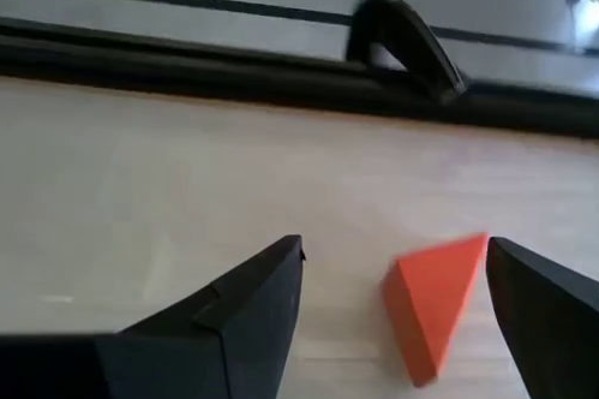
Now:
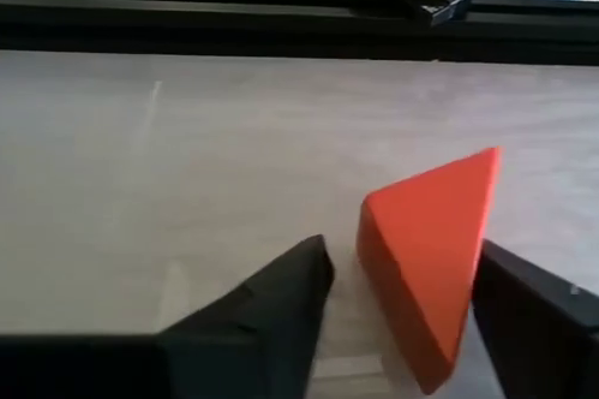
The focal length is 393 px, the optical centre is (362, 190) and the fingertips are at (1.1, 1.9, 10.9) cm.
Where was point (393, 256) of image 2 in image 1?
[412, 303]
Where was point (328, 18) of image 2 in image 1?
[360, 89]
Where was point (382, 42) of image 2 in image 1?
[402, 108]
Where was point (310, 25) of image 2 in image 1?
[346, 93]
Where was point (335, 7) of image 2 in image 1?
[365, 79]
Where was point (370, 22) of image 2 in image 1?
[394, 94]
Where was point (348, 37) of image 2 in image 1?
[375, 102]
